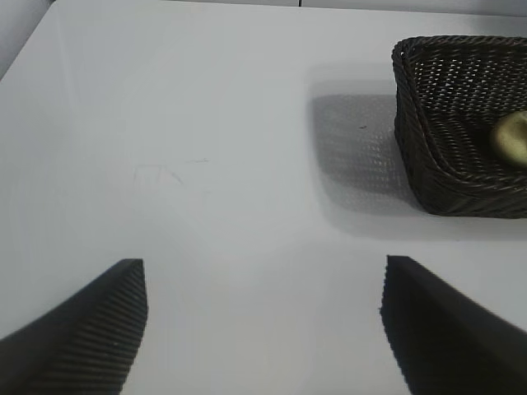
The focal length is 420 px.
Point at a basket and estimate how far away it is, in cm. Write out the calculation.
Position in the image: (459, 82)
Opposite edges: (459, 36), (459, 216)
Size in pixels = 216 - 36 = 180 px
Physical size ~ 18.8 cm
Distance from the camera = focal length * physical size / size in pixels = 420 * 18.8 / 180 = 43.9 cm
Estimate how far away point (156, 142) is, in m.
0.469
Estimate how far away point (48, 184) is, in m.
0.423
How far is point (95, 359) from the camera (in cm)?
8.7
